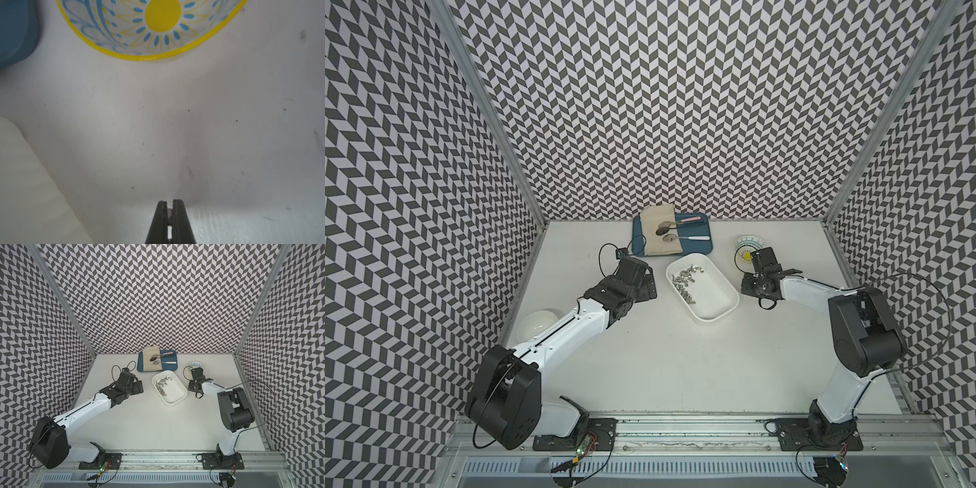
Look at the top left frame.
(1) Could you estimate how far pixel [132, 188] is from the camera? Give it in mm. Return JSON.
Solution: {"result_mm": 118}
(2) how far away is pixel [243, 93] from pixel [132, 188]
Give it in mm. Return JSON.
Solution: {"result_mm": 119}
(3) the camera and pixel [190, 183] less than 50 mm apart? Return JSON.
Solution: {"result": false}
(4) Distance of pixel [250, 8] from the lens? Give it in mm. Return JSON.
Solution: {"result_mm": 118}
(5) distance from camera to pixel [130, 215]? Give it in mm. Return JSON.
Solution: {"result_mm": 116}
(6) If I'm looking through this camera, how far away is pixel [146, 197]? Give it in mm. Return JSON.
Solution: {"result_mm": 116}
